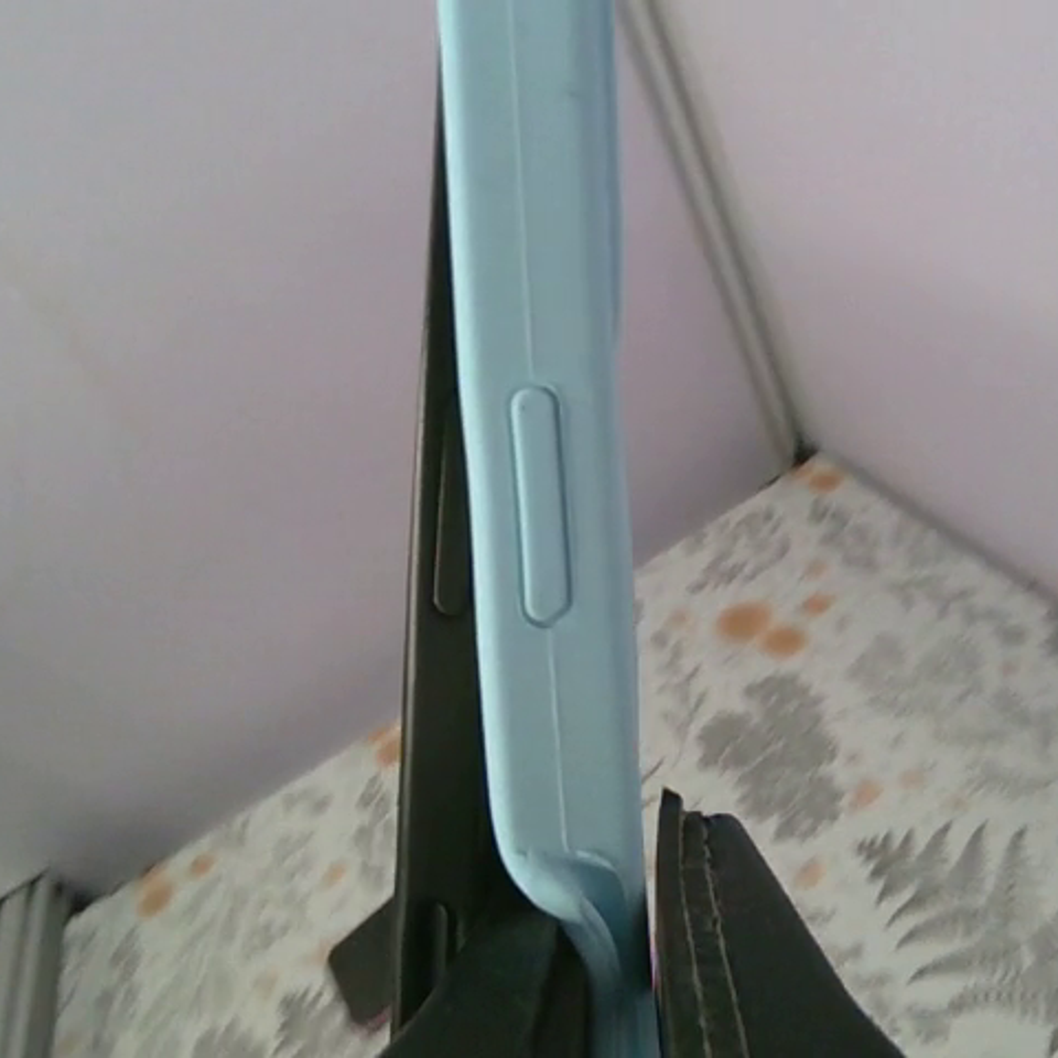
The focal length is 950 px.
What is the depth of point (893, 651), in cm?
61.7
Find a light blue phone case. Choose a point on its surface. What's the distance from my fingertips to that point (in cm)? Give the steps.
Where the fingertips would meet: at (638, 874), depth: about 9.5 cm
Light blue phone case: at (527, 49), depth: about 6.9 cm
Forward = object depth - fingertip depth = 6.9 - 9.5 = -2.6 cm
Right of the fingertips: about -0.9 cm
Down from the fingertips: about -7.0 cm
Distance = sqrt(forward^2 + right^2 + down^2) = sqrt((-2.6)^2 + (-0.9)^2 + (-7.0)^2) = 7.5 cm
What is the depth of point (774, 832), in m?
0.55
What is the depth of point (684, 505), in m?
0.85
